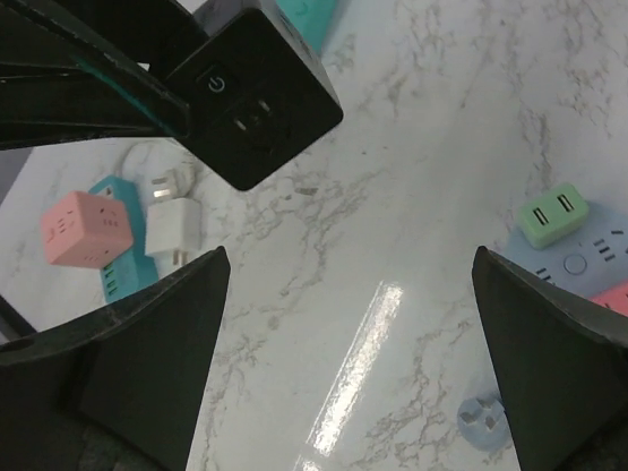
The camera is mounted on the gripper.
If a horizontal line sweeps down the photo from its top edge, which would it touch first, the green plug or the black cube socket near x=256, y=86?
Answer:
The black cube socket
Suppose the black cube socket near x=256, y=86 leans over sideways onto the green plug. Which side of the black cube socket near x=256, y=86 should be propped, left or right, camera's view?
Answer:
Right
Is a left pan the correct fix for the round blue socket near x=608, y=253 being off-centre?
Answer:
No
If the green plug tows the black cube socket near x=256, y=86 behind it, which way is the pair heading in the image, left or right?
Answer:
Right
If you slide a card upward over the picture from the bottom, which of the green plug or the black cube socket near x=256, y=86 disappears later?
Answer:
The black cube socket
